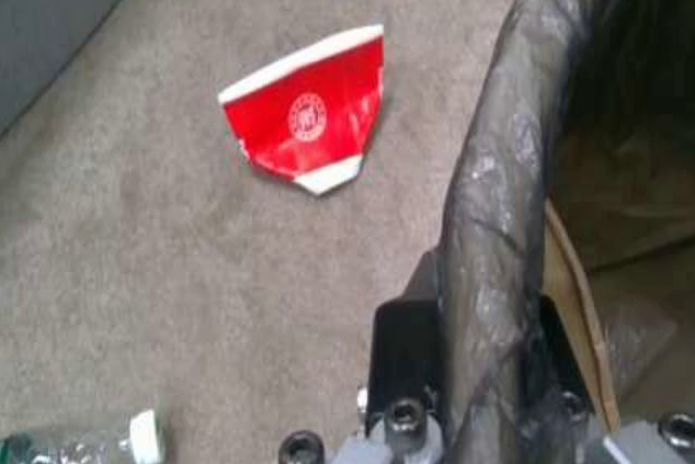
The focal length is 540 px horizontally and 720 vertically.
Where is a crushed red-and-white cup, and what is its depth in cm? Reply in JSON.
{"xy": [302, 113], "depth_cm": 51.5}
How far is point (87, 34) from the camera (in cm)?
61.2
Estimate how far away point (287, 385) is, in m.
0.455
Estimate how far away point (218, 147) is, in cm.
55.8
